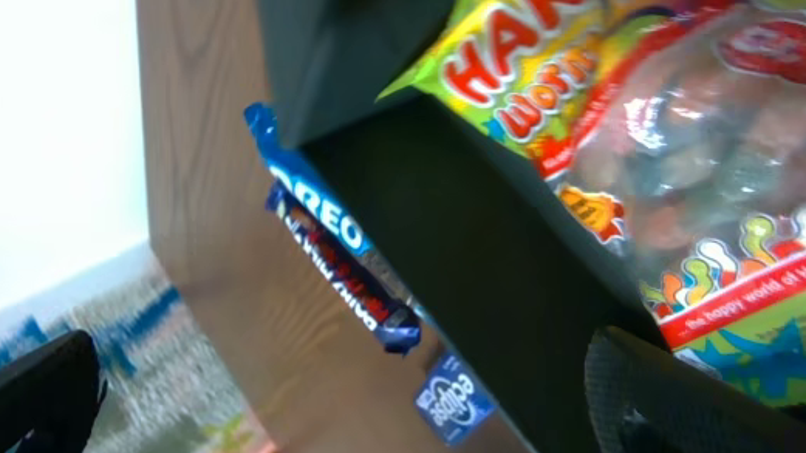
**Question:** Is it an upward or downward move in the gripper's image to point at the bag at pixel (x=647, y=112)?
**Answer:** up

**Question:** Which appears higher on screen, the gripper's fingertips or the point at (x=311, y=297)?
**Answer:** the point at (x=311, y=297)

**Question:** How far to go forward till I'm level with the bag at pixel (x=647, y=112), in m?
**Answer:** 0.066

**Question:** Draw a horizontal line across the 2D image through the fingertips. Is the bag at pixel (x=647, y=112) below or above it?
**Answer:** above

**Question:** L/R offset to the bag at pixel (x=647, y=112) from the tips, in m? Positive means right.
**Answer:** +0.088

